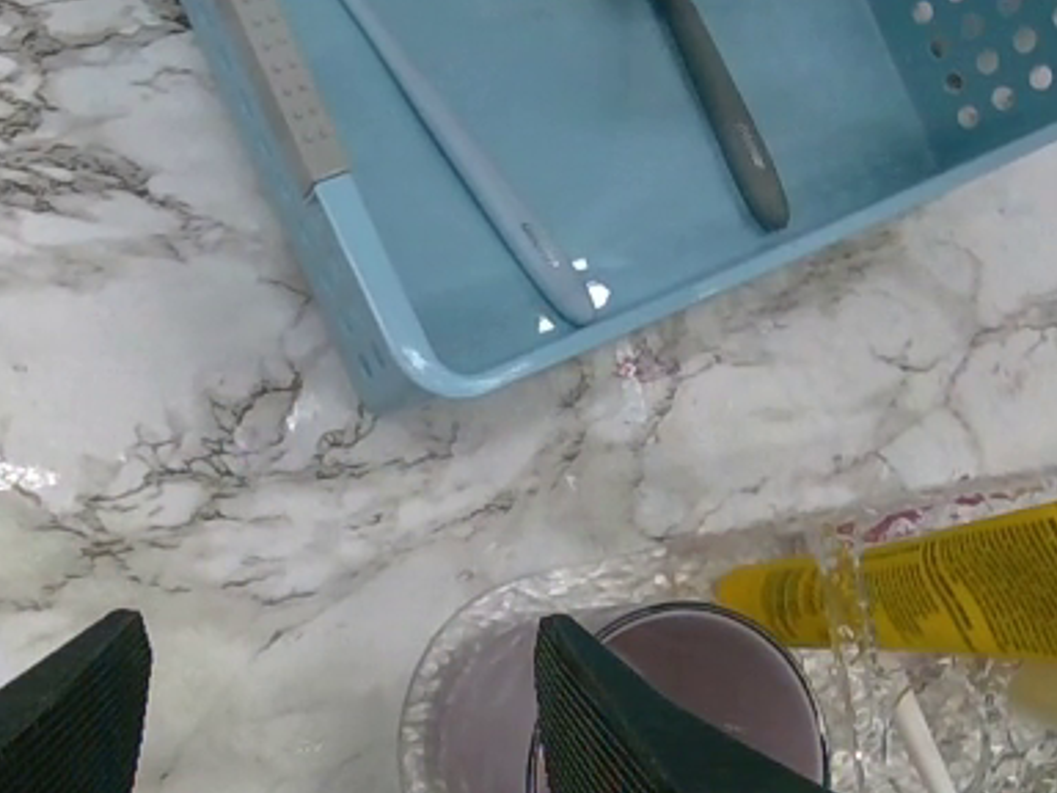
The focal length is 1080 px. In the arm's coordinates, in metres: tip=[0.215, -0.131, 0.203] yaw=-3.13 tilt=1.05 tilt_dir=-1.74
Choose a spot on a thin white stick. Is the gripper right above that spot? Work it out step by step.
Thin white stick: pixel (909, 720)
Spot straight below the gripper: (184, 650)
Offset right in the picture ≈ 0.207 m
Offset up in the picture ≈ -0.022 m
Picture right, in the arm's axes = (cos(yaw), sin(yaw)) = (cos(-3.13), sin(-3.13)) = (-1.000, -0.012)
Picture up, in the arm's axes = (-sin(yaw), cos(yaw)) = (0.012, -1.000)
Move = offset right · picture right + offset up · picture up = 0.207 · (-1.000, -0.012) + (-0.022) · (0.012, -1.000) = (-0.207, 0.020) m
Target = tip + move = (0.215, -0.131) + (-0.207, 0.020) = (0.008, -0.111) m
Distance to move = √((-0.207)² + 0.020²) = 0.208 m
Lined up (within 0.02 m)? 0.208 ≥ 0.02, so no
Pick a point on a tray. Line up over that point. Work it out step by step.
Tray: pixel (895, 81)
Spot straight below the gripper: (184, 650)
Offset right in the picture ≈ 0.276 m
Offset up in the picture ≈ 0.227 m
Picture right, in the arm's axes = (cos(yaw), sin(yaw)) = (cos(-3.13), sin(-3.13)) = (-1.000, -0.012)
Picture up, in the arm's axes = (-sin(yaw), cos(yaw)) = (0.012, -1.000)
Move = offset right · picture right + offset up · picture up = 0.276 · (-1.000, -0.012) + 0.227 · (0.012, -1.000) = (-0.273, -0.230) m
Target = tip + move = (0.215, -0.131) + (-0.273, -0.230) = (-0.058, -0.361) m
Distance to move = √((-0.273)² + (-0.230)²) = 0.357 m
Already lined up (within 0.02 m)? 0.357 ≥ 0.02, so no
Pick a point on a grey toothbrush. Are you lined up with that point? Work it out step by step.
Grey toothbrush: pixel (560, 273)
Spot straight below the gripper: (184, 650)
Offset right in the picture ≈ 0.123 m
Offset up in the picture ≈ 0.129 m
Picture right, in the arm's axes = (cos(yaw), sin(yaw)) = (cos(-3.13), sin(-3.13)) = (-1.000, -0.012)
Picture up, in the arm's axes = (-sin(yaw), cos(yaw)) = (0.012, -1.000)
Move = offset right · picture right + offset up · picture up = 0.123 · (-1.000, -0.012) + 0.129 · (0.012, -1.000) = (-0.121, -0.130) m
Target = tip + move = (0.215, -0.131) + (-0.121, -0.130) = (0.094, -0.261) m
Distance to move = √((-0.121)² + (-0.130)²) = 0.178 m
Lined up (within 0.02 m)? 0.178 ≥ 0.02, so no
